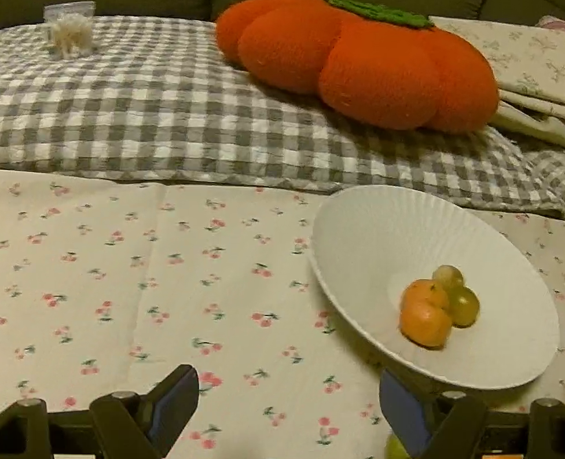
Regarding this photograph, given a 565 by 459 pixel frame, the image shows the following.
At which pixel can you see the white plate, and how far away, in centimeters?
[365,236], 34.4 centimeters

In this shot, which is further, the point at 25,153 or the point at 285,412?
the point at 25,153

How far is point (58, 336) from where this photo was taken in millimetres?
248

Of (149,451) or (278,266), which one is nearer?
(149,451)

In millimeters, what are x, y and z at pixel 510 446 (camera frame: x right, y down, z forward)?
(53, 49, 79)

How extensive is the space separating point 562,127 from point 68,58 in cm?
74.0

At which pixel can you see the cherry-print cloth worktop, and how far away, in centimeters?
(91, 301), 27.7 centimeters

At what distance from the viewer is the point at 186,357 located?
0.257 metres

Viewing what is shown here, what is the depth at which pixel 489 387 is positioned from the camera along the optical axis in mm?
220

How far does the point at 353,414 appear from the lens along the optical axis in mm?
241

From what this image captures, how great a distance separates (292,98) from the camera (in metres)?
0.459

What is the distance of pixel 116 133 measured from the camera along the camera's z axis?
38.4cm

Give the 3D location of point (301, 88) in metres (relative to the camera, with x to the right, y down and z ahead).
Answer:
(0.020, -0.147, 0.433)

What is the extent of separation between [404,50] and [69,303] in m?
0.391

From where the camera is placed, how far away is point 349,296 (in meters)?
0.283

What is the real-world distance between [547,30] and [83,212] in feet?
2.690

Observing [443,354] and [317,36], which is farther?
[317,36]

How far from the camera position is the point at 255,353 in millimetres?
269

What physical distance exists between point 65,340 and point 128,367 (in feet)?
0.158
